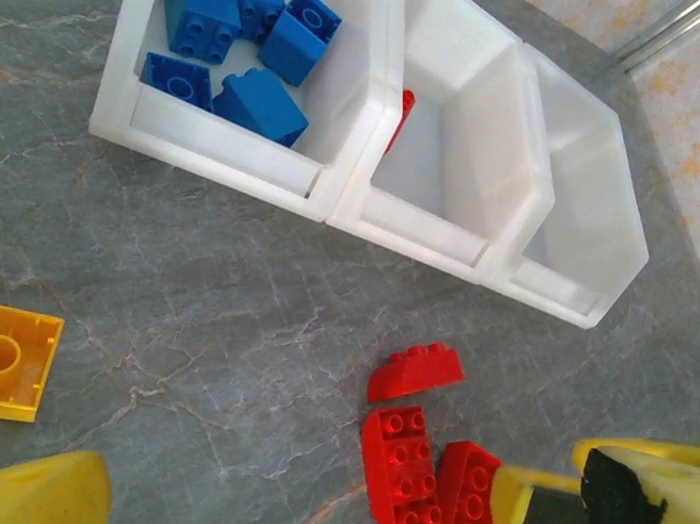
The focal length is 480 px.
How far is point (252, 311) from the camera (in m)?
0.25
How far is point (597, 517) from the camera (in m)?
0.09
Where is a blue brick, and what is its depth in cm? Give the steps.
Location: (204, 27)
Opposite edges: (167, 32), (241, 32)
Size in the image = 241 - 167 = 74 px
Real size ~ 4.0 cm
Depth = focal length * real size / size in the image = 480 * 4.0 / 74 = 25.9 cm
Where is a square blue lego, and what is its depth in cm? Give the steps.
Location: (253, 101)
Opposite edges: (223, 83), (307, 123)
Size in the image = sqrt((307 - 223)**2 + (123 - 83)**2) = 93 px
Real size ~ 4.9 cm
Depth = focal length * real size / size in the image = 480 * 4.9 / 93 = 25.3 cm
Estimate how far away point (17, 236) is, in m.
0.20
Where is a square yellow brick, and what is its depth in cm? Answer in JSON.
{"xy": [3, 346], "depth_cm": 15.7}
